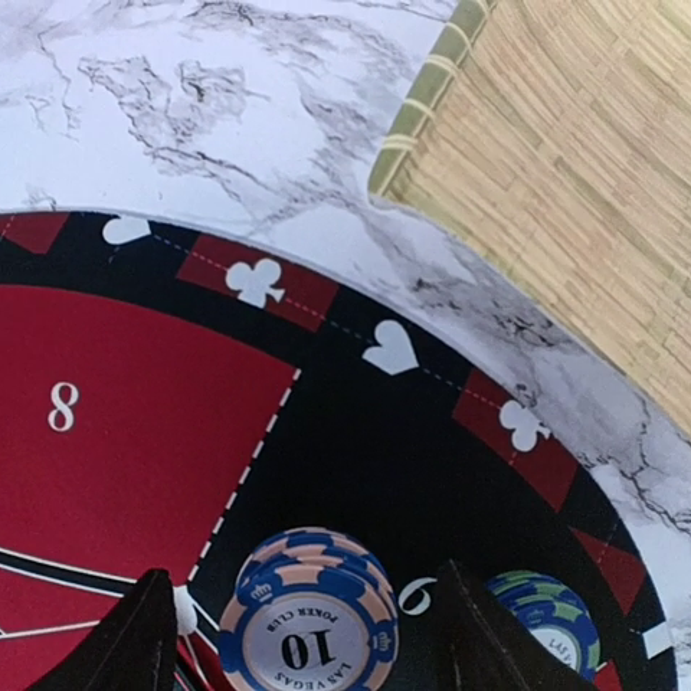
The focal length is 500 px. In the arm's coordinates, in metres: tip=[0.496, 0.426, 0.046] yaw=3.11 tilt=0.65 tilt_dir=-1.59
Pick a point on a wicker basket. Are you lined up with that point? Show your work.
Wicker basket: pixel (582, 137)
Where the gripper would land if lowered straight down: (306, 587)
Error right in the image ≈ 0.087 m
Error up in the image ≈ 0.120 m
Image right, in the arm's axes = (cos(yaw), sin(yaw)) = (cos(3.11), sin(3.11)) = (-1.000, 0.032)
Image up, in the arm's axes = (-sin(yaw), cos(yaw)) = (-0.032, -1.000)
Move = error right * image right + error up * image up = 0.087 * (-1.000, 0.032) + 0.120 * (-0.032, -1.000) = (-0.091, -0.117) m
Target = tip + move = (0.496, 0.426) + (-0.091, -0.117) = (0.405, 0.309) m
Length of the move = sqrt((-0.091)^2 + (-0.117)^2) = 0.148 m
Lined up (within 0.02 m)? 0.148 >= 0.02, so no
